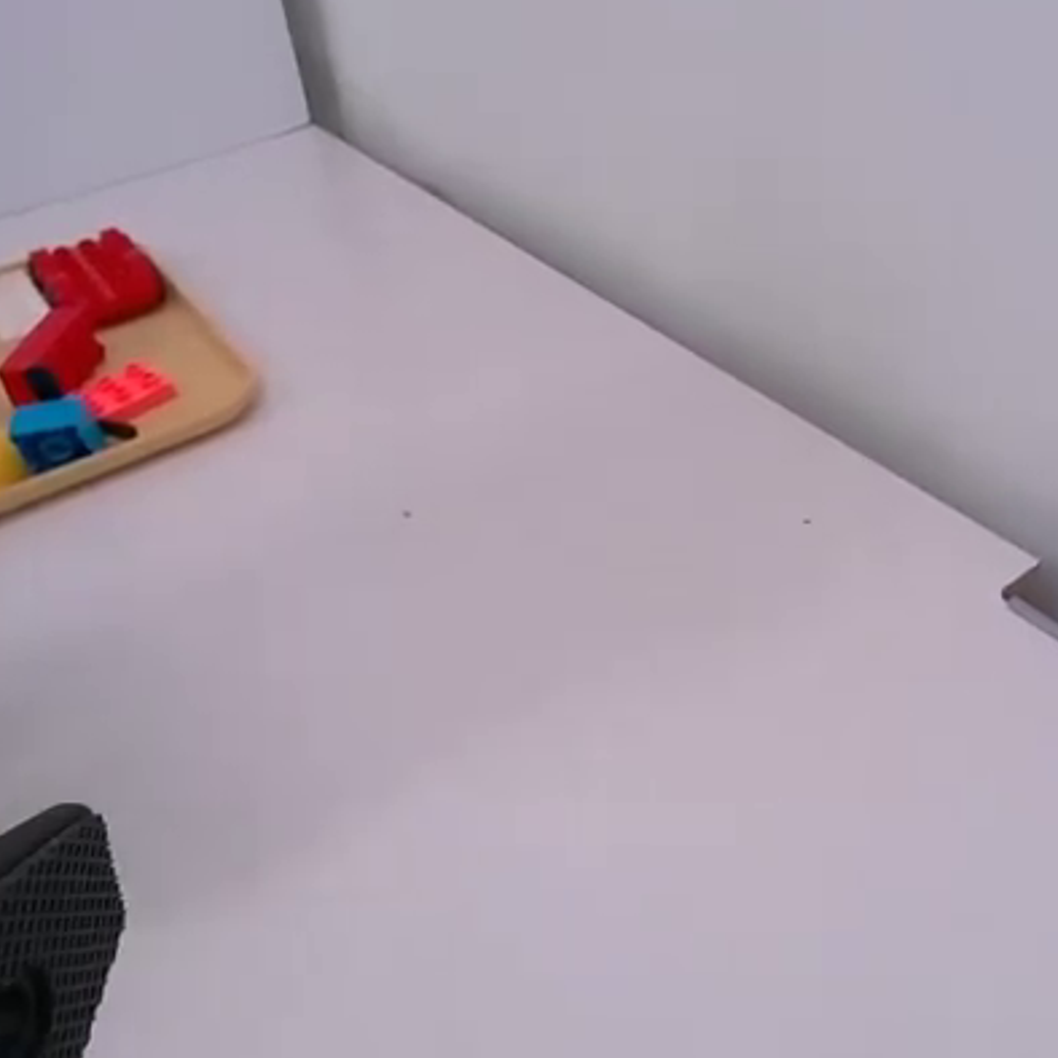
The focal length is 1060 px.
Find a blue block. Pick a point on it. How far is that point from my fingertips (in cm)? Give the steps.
Where the fingertips would meet: pixel (618, 857), depth ≈ 9.5 cm
Blue block: pixel (55, 433), depth ≈ 48.6 cm
Ahead = object depth - fingertip depth = 48.6 - 9.5 = 39.1 cm
Right of the fingertips ≈ -25.8 cm
Down from the fingertips ≈ -5.2 cm
Straight-line distance = √(ahead² + right² + down²) = √(39.1² + (-25.8)² + (-5.2)²) = 47.1 cm
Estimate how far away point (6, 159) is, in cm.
75.9
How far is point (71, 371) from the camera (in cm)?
55.2
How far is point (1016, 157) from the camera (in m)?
0.39
